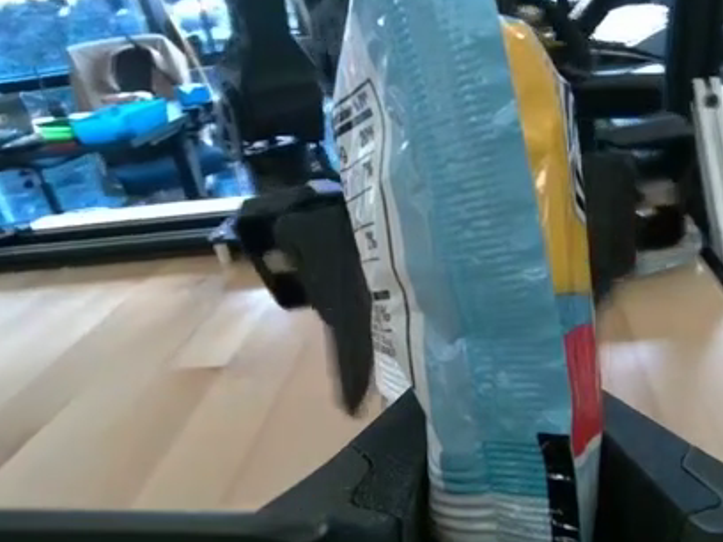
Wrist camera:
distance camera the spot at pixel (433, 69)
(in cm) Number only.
6.6

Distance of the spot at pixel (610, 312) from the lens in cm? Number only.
35.6

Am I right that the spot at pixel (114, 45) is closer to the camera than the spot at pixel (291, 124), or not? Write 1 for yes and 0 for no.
0

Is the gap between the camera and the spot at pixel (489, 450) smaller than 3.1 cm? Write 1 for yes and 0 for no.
0

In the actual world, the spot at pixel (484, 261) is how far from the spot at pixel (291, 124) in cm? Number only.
46.7

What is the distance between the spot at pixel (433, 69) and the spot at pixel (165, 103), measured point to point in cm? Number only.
215.5

